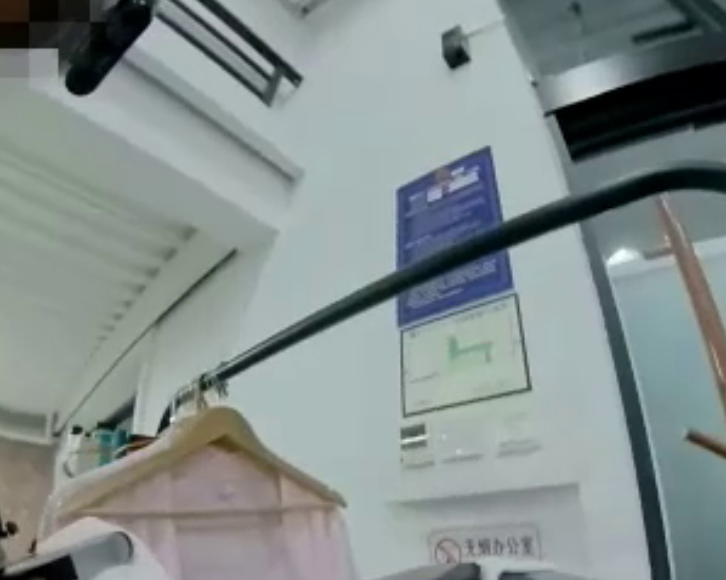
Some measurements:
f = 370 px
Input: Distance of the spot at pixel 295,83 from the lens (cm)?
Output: Estimated at 238.4 cm.
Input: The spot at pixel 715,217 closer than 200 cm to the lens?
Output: Yes
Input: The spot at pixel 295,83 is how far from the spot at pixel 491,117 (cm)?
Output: My estimate is 178.0 cm.
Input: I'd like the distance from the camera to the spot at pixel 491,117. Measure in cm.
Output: Close to 101.4 cm.
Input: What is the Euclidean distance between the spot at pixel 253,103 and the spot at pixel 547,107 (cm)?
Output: Close to 114.6 cm.
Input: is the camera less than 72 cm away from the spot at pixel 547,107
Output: No
